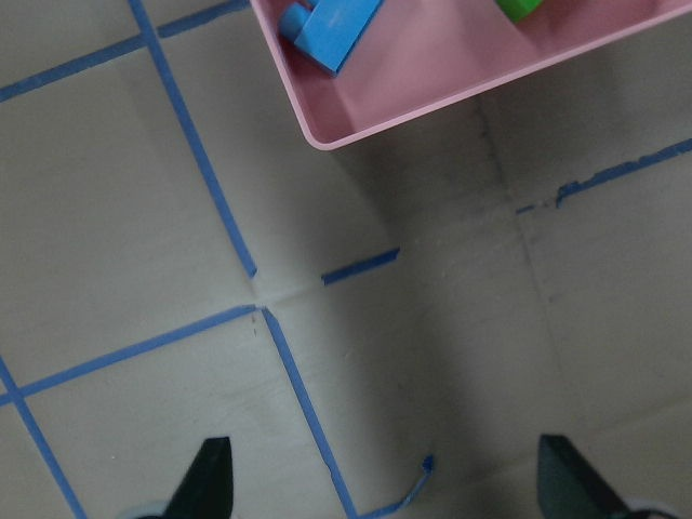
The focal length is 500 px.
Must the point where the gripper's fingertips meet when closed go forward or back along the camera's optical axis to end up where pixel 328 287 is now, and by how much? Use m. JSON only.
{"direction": "forward", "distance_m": 0.289}

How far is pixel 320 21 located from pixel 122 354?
331mm

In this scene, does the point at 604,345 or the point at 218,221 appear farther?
the point at 604,345

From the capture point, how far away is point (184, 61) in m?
0.408

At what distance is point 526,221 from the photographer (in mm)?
449

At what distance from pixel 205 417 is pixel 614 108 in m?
0.461

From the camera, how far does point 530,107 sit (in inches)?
16.96

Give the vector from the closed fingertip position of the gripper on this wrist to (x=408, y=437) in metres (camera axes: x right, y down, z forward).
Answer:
(0.043, 0.114, 0.320)

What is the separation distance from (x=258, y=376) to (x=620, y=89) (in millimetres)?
410

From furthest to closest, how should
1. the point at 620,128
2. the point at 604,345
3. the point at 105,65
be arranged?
the point at 604,345, the point at 620,128, the point at 105,65

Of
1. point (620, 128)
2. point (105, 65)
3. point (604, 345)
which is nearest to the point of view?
point (105, 65)

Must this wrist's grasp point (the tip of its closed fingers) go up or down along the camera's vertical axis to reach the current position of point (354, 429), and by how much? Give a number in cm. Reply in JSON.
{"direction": "down", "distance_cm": 10.5}

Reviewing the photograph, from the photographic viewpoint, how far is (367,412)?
47.4 centimetres

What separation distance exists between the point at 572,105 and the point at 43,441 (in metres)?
0.566

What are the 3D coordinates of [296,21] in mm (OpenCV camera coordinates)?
(-42, -183, 385)

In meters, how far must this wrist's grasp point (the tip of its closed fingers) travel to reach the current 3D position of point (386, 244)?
0.295

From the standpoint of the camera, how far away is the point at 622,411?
488mm

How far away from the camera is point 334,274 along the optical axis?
44.8cm

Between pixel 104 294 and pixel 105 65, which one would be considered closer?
pixel 105 65

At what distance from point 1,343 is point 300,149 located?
1.038 ft

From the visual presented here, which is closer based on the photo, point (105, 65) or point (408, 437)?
point (105, 65)

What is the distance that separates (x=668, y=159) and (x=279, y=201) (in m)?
0.349

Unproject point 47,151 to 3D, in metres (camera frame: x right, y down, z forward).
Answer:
(-0.253, -0.089, 0.415)

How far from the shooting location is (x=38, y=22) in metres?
0.395

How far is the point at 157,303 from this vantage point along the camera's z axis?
444 millimetres

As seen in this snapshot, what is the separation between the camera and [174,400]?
1.514 feet

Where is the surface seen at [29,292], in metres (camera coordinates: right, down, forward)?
(-0.281, 0.030, 0.436)
